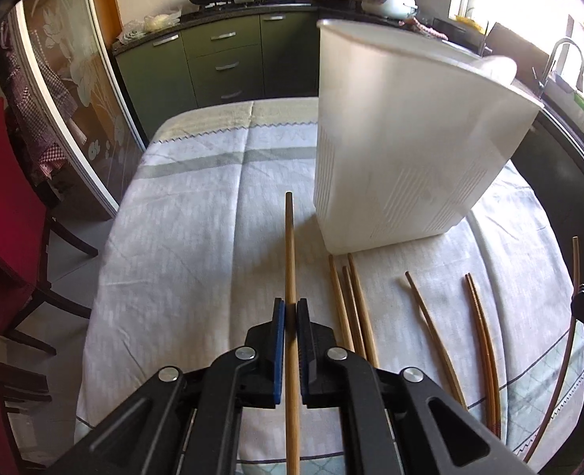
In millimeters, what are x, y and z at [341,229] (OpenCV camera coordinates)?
(33, -5, 158)

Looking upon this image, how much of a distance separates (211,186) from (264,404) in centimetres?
21.4

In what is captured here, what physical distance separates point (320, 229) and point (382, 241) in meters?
0.05

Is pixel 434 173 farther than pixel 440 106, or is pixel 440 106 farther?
pixel 434 173

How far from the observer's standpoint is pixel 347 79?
0.257ft

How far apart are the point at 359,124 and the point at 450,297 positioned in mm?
166

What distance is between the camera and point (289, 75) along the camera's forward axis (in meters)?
1.44

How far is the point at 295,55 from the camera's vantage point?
131.0 centimetres

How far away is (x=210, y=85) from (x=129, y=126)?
561mm

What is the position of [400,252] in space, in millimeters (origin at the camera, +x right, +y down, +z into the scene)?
(93, 12, 195)

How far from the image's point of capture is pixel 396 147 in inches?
3.88

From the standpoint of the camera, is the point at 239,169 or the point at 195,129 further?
the point at 195,129

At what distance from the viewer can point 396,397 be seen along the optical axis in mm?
60

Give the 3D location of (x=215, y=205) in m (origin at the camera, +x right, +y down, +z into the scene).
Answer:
(-0.072, -0.031, 0.222)

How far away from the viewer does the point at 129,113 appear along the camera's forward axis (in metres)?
1.07

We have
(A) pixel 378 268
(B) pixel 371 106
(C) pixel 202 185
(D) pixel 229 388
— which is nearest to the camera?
(D) pixel 229 388

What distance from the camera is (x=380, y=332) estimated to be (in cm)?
16.0

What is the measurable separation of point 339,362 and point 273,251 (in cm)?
13.1

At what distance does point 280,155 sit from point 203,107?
4.855 feet

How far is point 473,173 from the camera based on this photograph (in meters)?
0.12

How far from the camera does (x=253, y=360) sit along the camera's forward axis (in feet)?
0.24

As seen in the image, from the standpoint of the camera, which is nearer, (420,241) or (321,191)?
(321,191)

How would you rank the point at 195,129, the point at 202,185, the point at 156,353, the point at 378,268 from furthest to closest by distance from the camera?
1. the point at 195,129
2. the point at 202,185
3. the point at 378,268
4. the point at 156,353
